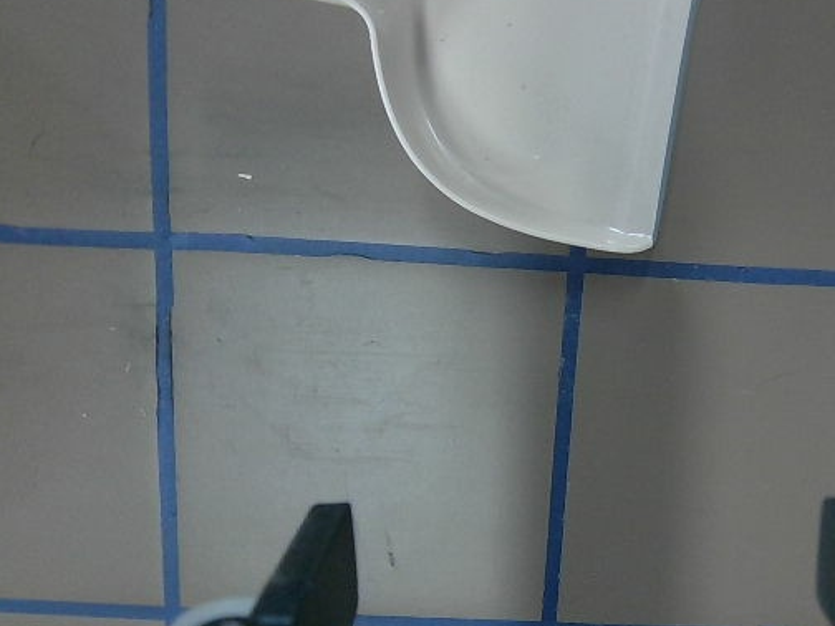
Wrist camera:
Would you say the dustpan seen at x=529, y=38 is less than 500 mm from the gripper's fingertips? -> yes
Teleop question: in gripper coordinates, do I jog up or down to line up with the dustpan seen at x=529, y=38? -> up
